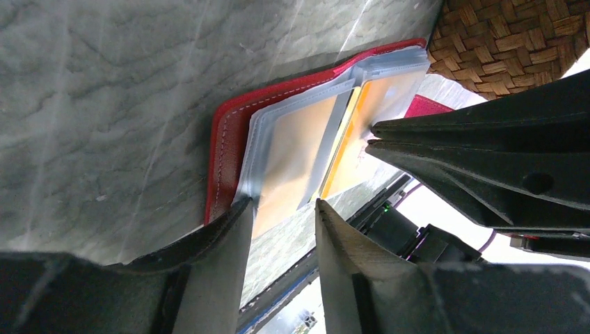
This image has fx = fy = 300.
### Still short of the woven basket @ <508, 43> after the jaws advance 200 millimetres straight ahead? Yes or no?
No.

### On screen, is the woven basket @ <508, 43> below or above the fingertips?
Above.

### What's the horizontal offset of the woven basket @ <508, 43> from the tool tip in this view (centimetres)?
Right by 13.1 centimetres.

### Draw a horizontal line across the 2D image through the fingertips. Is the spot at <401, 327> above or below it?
Below.

